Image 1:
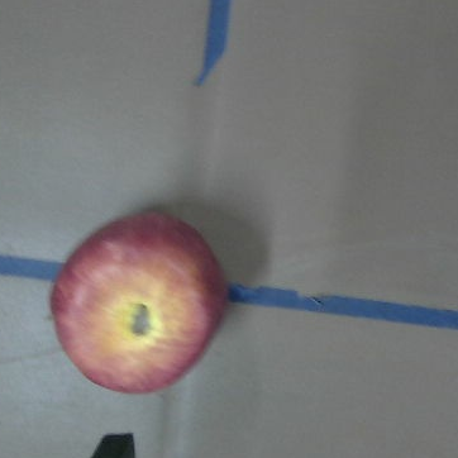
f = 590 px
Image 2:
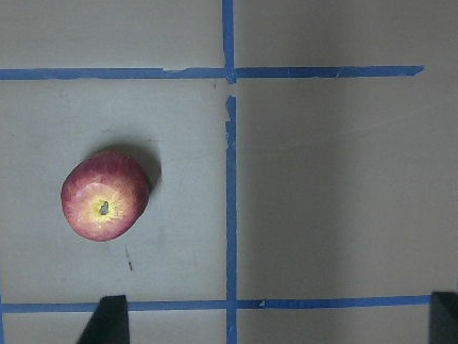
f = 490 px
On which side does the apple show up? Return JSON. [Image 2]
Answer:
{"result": "left"}
